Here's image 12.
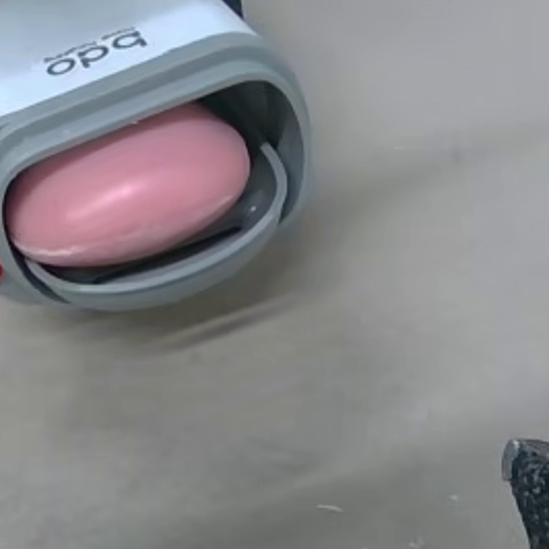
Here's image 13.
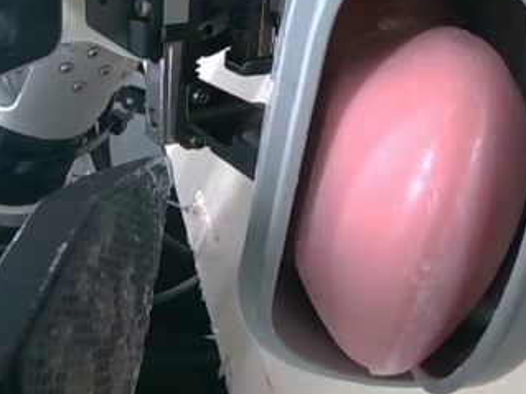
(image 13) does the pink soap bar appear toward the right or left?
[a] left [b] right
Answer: b
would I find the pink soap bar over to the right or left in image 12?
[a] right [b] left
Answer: b
